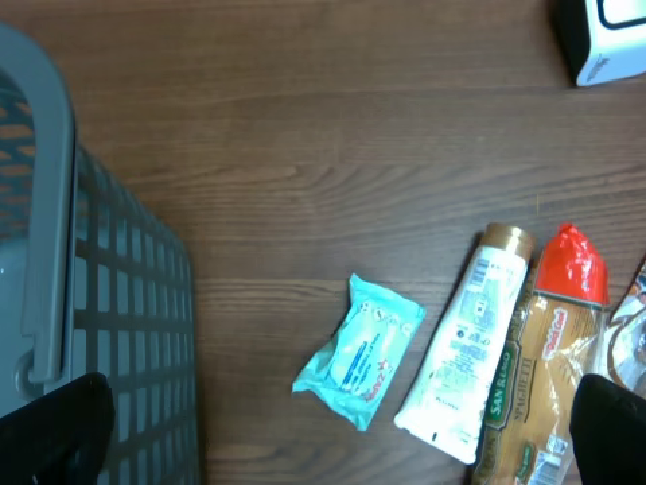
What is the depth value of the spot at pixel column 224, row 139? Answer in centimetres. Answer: 49.5 cm
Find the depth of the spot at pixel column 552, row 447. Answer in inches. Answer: 13.6 in
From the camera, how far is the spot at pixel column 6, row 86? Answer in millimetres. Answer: 224 mm
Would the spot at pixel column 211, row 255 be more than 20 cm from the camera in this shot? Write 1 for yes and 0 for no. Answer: 1
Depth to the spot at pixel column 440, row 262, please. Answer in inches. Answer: 17.5 in
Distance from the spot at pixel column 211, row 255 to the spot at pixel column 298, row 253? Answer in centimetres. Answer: 9.2 cm
